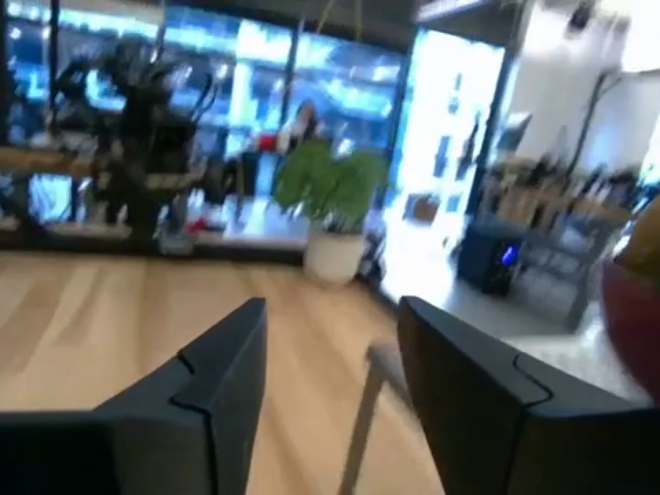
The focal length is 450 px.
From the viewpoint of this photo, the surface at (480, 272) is 359.1 cm away.
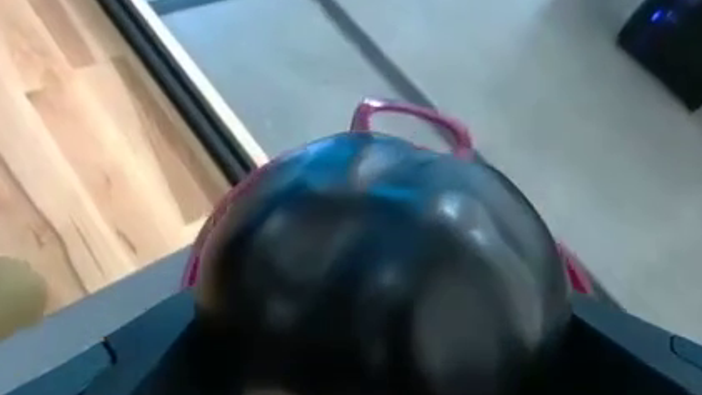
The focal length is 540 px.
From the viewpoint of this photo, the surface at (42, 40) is 44.6 cm away.
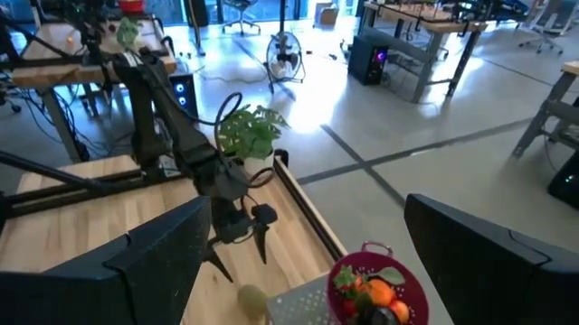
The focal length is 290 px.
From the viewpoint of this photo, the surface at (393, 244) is 181.1 cm away.
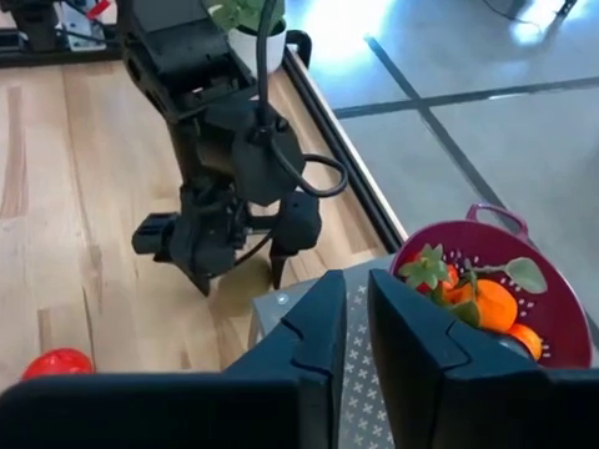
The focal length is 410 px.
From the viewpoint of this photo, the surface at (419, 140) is 198.2 cm away.
